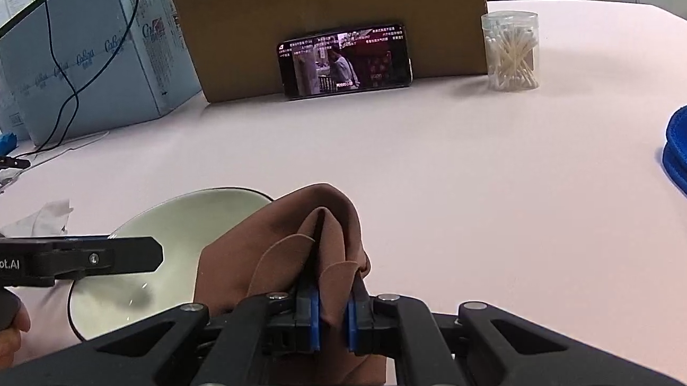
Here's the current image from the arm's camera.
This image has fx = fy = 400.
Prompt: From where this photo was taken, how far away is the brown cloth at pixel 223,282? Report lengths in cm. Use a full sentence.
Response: In this image, the depth of the brown cloth at pixel 223,282 is roughly 13.6 centimetres.

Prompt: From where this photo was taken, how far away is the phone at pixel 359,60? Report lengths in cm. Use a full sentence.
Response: In this image, the depth of the phone at pixel 359,60 is roughly 47.3 centimetres.

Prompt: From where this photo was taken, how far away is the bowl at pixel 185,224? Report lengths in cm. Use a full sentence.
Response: In this image, the depth of the bowl at pixel 185,224 is roughly 22.3 centimetres.

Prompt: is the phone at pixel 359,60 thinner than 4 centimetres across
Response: no

